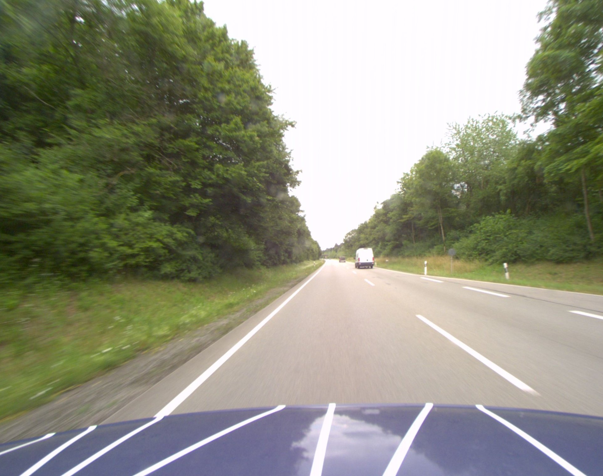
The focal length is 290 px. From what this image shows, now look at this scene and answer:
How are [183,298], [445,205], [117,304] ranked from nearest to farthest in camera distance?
[117,304]
[183,298]
[445,205]

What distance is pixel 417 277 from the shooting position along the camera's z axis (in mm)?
18977

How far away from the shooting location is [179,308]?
1077 centimetres

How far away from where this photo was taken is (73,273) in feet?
29.7

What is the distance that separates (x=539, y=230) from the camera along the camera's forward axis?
62.9 feet

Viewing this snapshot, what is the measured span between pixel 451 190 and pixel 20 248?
39.1 metres

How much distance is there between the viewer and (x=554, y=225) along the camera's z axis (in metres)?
18.7

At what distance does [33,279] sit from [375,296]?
34.0 ft

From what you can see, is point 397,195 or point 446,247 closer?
point 446,247

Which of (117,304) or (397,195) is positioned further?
(397,195)

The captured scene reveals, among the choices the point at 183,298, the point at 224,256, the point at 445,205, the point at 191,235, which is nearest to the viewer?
the point at 183,298

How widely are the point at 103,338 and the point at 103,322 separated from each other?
0.83 metres

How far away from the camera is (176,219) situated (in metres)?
16.7

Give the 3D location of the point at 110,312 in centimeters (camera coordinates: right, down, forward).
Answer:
(-519, 208, 842)

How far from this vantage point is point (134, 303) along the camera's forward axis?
9596 mm

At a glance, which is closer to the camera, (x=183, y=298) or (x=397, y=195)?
(x=183, y=298)

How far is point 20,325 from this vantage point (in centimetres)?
650

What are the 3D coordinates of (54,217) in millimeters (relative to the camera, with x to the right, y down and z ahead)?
(-6213, -470, 8165)

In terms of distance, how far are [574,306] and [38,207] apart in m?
14.9

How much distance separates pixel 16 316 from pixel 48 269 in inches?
76.0

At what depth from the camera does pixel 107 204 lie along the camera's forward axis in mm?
10550

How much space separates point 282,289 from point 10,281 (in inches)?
407

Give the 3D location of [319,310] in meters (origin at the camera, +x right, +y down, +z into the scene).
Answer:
(0.60, 2.28, 8.75)
